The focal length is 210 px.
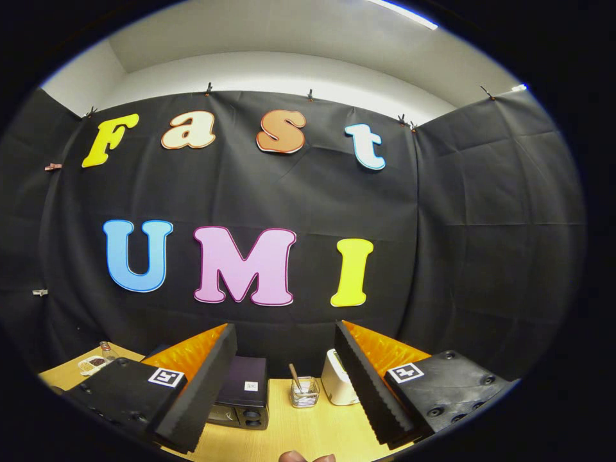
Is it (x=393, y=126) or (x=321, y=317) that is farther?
(x=393, y=126)

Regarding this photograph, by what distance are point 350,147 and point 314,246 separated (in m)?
0.488

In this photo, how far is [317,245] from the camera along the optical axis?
2.354 feet

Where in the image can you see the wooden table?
(280, 433)

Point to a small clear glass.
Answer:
[305, 391]

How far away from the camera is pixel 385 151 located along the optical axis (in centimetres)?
83.3

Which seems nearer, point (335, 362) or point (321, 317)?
point (335, 362)

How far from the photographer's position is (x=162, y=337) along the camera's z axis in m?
0.559

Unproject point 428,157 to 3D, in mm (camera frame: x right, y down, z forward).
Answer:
(582, -403, 829)

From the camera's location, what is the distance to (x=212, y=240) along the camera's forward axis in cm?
64.0

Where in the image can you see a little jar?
(107, 351)

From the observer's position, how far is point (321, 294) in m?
0.705

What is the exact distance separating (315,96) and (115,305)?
1.363 meters

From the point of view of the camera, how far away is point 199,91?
2.123 feet

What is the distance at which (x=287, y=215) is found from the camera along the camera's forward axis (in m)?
0.706

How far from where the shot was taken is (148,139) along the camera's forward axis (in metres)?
0.590

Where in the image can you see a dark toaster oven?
(244, 399)

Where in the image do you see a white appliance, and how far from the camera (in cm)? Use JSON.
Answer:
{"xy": [338, 378], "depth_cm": 40.3}

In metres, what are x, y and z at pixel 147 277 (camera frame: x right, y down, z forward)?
(-0.570, 0.188, 0.577)

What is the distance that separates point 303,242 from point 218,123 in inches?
24.65

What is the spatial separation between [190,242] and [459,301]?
3.380 ft

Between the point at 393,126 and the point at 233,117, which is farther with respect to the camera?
the point at 393,126
